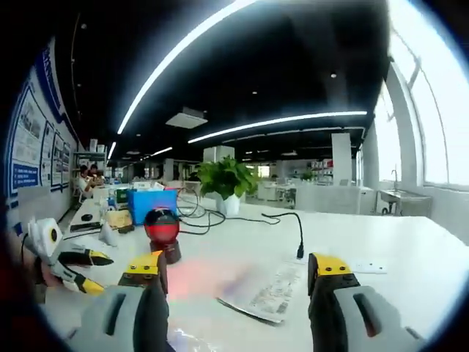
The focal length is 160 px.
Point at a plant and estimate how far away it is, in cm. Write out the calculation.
Pixel: (227, 177)
Edges: (202, 182), (250, 173)
Apparent span = √((250 - 202)² + (182 - 173)²) = 49 px
True span ≈ 25.6 cm
Depth = focal length · true span / apparent span = 160 · 25.6 / 49 = 83.6 cm
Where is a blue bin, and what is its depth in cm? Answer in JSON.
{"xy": [145, 201], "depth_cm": 56.1}
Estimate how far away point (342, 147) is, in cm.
421.7
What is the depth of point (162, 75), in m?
2.08
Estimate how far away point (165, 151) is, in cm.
538.4
